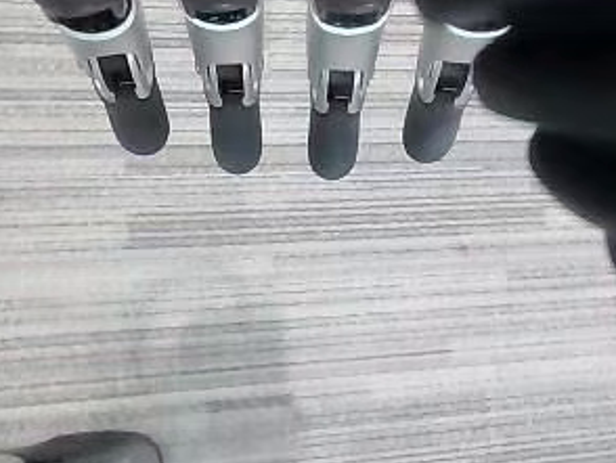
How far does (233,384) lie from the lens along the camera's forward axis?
2.067ft

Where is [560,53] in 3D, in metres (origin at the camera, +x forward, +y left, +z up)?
(0.072, -0.028, 0.019)

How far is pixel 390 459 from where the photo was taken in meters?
0.65

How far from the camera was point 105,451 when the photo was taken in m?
0.59

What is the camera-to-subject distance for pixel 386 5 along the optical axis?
133 mm

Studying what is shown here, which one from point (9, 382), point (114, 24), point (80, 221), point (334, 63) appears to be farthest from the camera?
point (80, 221)

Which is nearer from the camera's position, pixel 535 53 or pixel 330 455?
pixel 535 53

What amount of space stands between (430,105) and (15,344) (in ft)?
1.80

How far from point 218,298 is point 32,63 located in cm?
29.2

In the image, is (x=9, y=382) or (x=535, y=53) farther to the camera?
(x=9, y=382)

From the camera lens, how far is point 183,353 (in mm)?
626

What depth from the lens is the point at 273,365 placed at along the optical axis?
0.64 meters

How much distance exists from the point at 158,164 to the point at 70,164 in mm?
85

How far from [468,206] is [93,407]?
454 millimetres

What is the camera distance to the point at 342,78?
16.0 centimetres

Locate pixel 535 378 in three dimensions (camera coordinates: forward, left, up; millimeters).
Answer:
(699, -256, -165)

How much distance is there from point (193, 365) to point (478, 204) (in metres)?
0.36

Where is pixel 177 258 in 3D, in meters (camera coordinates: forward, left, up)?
(0.644, 0.132, -0.029)

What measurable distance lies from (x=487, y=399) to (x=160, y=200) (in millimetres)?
410

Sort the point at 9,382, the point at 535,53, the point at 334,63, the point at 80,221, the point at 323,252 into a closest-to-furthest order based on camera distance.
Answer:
the point at 535,53
the point at 334,63
the point at 9,382
the point at 80,221
the point at 323,252

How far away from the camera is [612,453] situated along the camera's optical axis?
70.0 cm

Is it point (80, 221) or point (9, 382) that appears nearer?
point (9, 382)

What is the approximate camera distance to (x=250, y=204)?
672 millimetres
